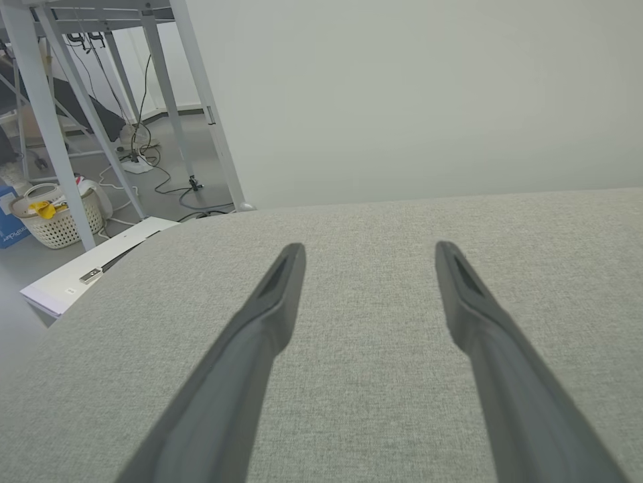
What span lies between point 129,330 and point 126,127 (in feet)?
6.51

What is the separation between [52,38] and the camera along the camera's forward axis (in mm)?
937

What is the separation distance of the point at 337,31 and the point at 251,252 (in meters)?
0.37

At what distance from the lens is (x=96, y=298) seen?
340mm

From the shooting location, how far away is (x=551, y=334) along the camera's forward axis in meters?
0.20

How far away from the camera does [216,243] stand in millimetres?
374

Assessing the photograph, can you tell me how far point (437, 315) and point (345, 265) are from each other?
0.10 metres

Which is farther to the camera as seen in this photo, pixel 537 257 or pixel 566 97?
pixel 566 97

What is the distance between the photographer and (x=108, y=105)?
204.1 cm

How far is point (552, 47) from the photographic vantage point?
1.409 ft

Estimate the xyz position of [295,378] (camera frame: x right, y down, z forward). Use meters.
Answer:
(-0.017, 0.087, 0.213)

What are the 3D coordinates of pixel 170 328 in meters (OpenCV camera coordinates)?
(-0.120, 0.069, 0.273)

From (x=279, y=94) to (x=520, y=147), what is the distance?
0.42 meters

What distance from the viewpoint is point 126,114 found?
7.189 ft

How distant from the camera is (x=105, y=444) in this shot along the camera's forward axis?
203 mm

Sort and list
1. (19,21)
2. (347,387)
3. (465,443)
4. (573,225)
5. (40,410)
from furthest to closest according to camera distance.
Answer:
(19,21) → (573,225) → (40,410) → (347,387) → (465,443)

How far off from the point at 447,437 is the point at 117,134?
2138 millimetres

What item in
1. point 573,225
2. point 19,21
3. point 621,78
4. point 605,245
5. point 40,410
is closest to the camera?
point 40,410

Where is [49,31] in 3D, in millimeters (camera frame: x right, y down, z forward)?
(-763, -586, 925)

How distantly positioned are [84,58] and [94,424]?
232.1 centimetres

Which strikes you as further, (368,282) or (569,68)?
(569,68)

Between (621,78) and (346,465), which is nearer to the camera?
(346,465)

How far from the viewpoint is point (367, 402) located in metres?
0.19
